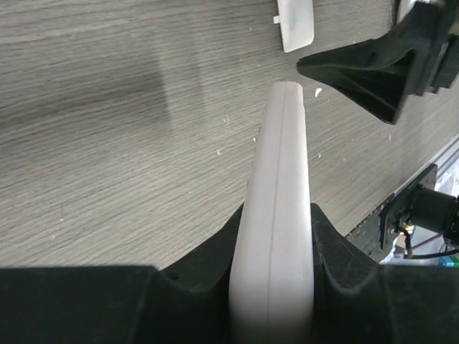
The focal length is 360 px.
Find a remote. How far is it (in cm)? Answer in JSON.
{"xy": [282, 145], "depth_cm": 11.2}
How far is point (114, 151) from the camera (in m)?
0.191
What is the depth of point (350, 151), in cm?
39.4
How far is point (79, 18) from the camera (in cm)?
16.2
